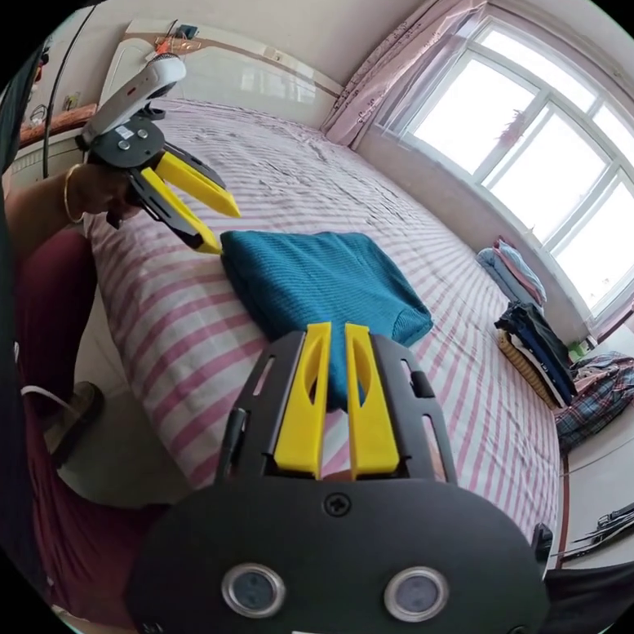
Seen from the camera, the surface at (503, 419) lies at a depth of 43 cm.
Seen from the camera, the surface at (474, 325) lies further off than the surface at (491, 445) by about 39 cm.
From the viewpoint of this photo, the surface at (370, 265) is 57 cm away.
